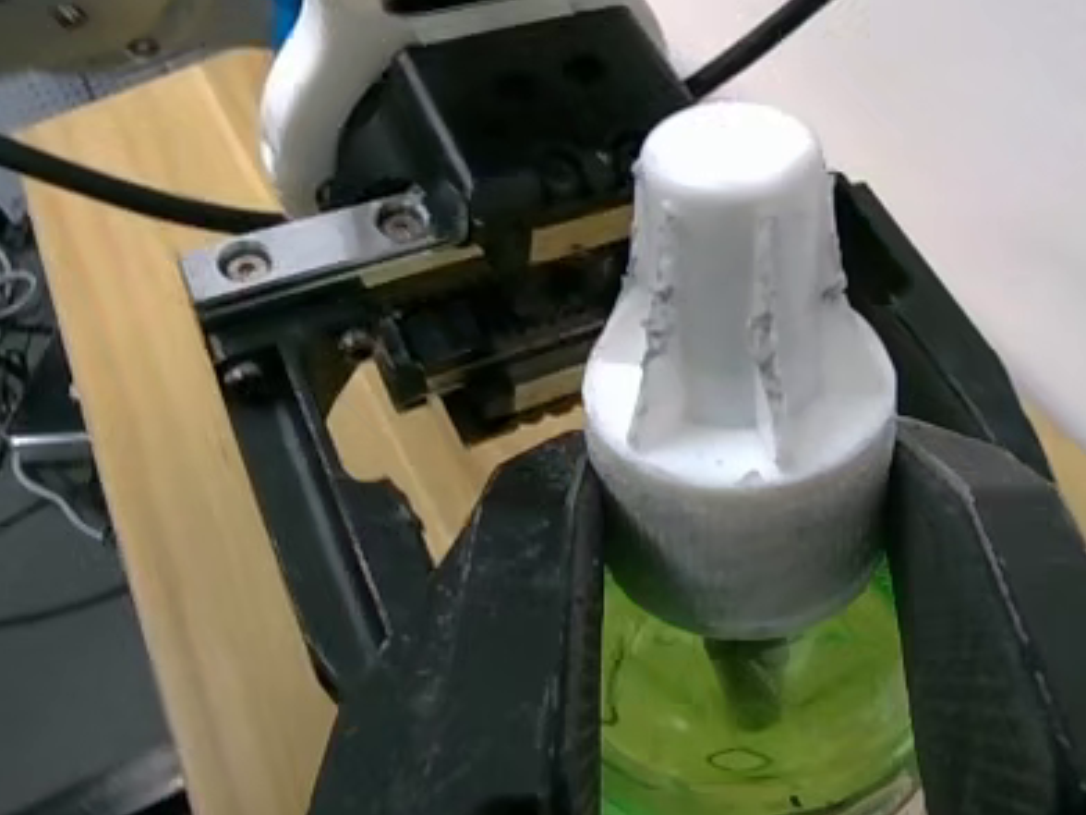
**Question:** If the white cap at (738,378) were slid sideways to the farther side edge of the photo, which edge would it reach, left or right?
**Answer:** left

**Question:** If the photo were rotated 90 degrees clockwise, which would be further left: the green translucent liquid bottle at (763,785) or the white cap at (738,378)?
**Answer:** the green translucent liquid bottle

